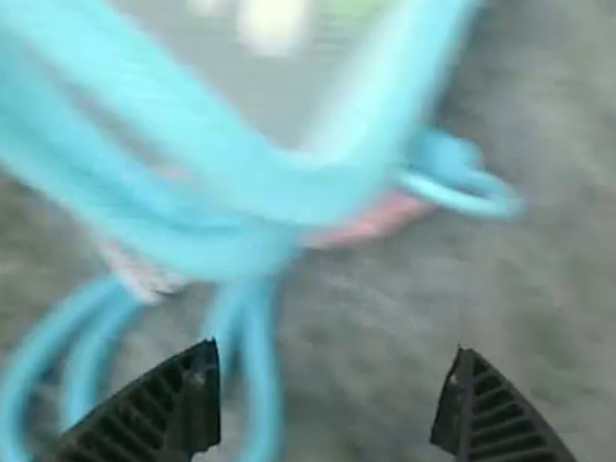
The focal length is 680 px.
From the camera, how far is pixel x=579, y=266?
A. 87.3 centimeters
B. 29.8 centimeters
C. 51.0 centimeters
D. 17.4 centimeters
D
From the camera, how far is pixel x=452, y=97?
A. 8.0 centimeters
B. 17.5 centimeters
B
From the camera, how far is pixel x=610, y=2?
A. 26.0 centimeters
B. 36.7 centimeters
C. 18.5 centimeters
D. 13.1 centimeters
C
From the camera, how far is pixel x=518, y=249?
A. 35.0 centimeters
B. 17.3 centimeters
B
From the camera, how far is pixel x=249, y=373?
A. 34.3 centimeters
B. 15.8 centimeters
B
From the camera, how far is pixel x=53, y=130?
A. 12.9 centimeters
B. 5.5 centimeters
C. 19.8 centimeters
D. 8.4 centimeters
A
